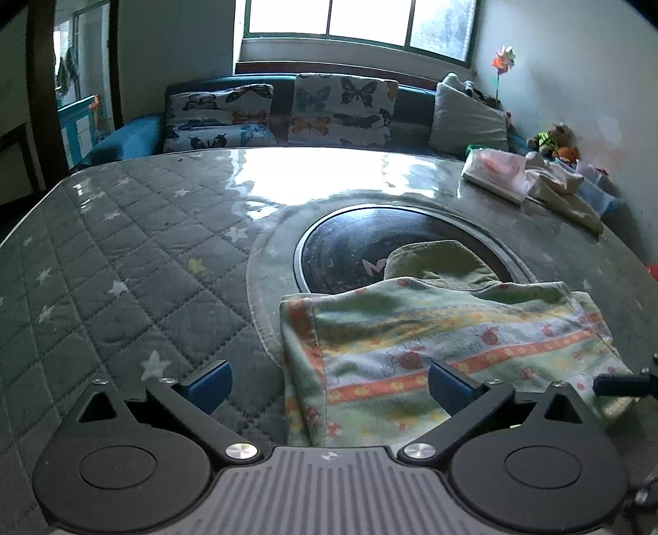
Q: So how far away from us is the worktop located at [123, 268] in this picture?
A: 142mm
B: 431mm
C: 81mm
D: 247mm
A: D
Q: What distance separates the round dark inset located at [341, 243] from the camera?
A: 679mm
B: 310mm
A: B
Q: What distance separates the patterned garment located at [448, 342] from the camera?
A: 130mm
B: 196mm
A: B
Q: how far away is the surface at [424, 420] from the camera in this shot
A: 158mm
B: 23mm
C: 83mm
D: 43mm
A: A
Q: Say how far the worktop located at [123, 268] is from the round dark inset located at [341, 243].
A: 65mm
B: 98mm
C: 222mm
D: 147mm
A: C
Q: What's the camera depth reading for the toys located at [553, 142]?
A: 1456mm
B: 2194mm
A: A
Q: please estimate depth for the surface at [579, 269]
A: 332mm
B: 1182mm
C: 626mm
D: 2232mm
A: A
